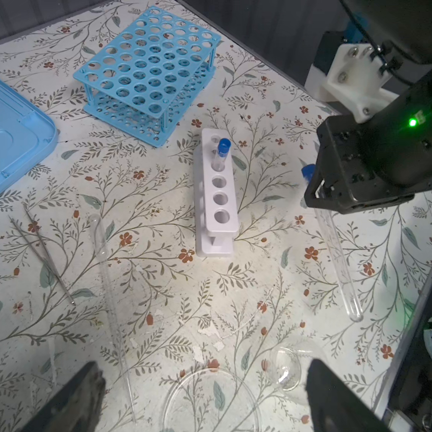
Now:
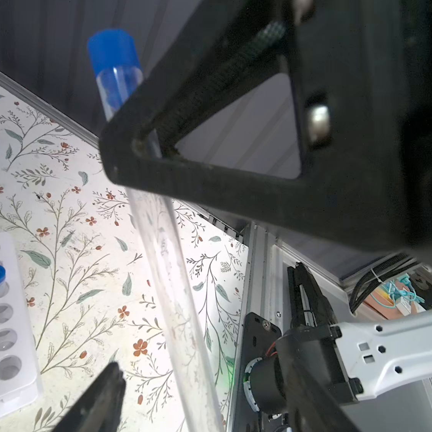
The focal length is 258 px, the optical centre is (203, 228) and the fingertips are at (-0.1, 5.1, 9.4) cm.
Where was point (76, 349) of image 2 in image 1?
[259, 234]
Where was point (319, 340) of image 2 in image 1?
out of view
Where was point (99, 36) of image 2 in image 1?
out of view
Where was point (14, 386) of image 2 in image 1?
[225, 228]
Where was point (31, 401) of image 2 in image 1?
[228, 253]
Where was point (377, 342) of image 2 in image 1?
out of view
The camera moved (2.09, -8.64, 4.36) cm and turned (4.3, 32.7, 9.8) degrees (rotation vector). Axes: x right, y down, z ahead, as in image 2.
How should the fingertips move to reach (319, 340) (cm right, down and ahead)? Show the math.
In image 1: out of view, so can't triangulate
Depth by eye ~ 26.9 cm
Right of the camera ~ 12.1 cm
Down from the camera ~ 11.0 cm
From the fingertips = (right, down, depth) - fingertips = (12.1, 11.0, 26.9) - (-0.1, 5.1, 9.4) = (12.2, 5.9, 17.5) cm
Between the fingers? no
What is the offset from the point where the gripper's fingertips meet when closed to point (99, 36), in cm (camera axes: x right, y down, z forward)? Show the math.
In image 1: out of view, so can't triangulate
Depth by eye ~ 8.0 cm
Right of the camera ~ -3.2 cm
Down from the camera ~ -5.6 cm
From the fingertips = (right, down, depth) - fingertips = (-3.2, -5.6, 8.0) - (-0.1, 5.1, 9.4) = (-3.1, -10.7, -1.4) cm
Between the fingers? no
